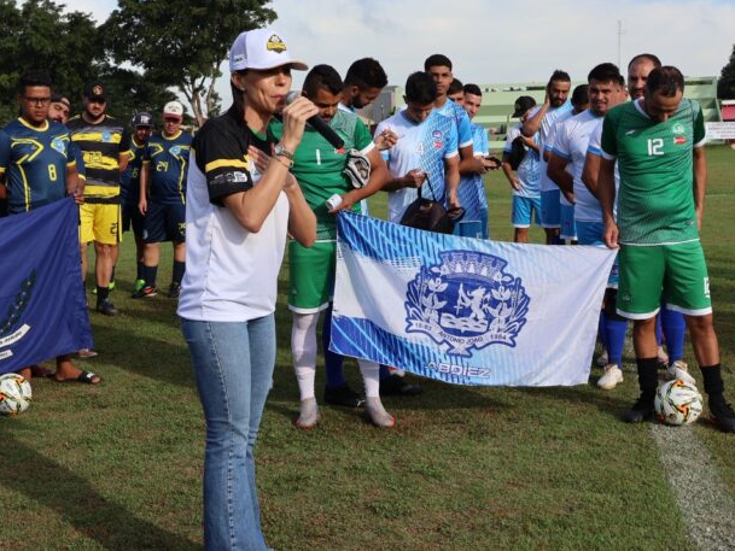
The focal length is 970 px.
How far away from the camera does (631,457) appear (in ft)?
17.9

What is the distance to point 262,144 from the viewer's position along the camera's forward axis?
11.9 ft

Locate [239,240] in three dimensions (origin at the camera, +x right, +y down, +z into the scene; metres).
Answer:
(-0.47, -0.13, 3.56)

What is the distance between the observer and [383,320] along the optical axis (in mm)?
6430

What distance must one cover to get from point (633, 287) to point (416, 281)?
1357mm

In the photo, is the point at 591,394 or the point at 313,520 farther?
the point at 591,394

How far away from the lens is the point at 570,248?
6357mm

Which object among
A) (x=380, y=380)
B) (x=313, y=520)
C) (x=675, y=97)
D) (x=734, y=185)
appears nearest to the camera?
(x=313, y=520)

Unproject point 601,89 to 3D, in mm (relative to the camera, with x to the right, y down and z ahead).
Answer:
(1767, -1405, 7429)

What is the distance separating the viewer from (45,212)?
7330mm

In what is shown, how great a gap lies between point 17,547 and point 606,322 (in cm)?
454

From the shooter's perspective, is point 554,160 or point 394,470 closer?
point 394,470

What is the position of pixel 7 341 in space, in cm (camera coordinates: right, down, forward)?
(-268, 49, 712)

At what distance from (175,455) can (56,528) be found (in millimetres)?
1114

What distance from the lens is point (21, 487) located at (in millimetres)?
5101

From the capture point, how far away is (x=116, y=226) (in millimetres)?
10791

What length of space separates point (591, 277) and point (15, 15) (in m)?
52.8

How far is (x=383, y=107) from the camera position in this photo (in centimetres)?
7371

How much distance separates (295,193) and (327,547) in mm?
1619

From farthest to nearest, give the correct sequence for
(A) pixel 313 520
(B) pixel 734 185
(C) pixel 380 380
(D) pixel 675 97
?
(B) pixel 734 185
(C) pixel 380 380
(D) pixel 675 97
(A) pixel 313 520

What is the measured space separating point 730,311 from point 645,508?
5378 millimetres

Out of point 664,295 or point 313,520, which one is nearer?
point 313,520

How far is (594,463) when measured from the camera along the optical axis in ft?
17.5
